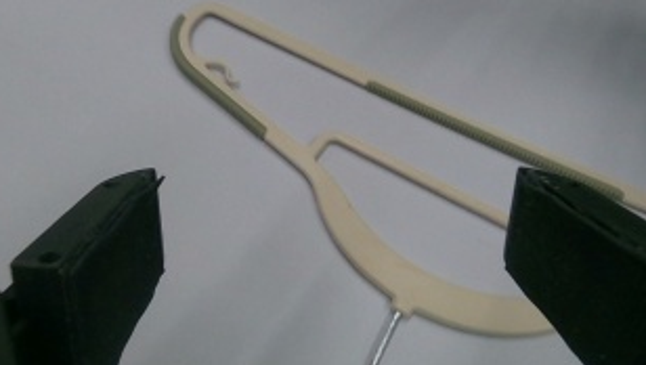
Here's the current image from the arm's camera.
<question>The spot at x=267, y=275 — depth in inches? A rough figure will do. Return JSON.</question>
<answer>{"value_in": 8}</answer>
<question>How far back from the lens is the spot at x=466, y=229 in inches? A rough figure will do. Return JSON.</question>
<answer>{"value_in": 9}</answer>
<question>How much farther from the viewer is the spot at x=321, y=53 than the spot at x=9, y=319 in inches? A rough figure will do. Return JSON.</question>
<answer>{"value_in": 9}</answer>
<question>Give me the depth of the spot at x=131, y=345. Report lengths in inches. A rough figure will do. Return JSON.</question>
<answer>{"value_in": 7}</answer>
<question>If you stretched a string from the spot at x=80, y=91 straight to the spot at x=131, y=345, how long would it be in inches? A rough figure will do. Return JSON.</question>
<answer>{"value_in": 6}</answer>
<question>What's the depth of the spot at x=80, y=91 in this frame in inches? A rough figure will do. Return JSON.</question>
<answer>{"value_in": 10}</answer>
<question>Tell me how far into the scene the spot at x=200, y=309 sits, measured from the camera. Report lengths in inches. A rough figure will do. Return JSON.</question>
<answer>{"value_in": 7}</answer>
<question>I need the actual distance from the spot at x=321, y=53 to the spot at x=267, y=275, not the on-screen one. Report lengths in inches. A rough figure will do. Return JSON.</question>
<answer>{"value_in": 6}</answer>
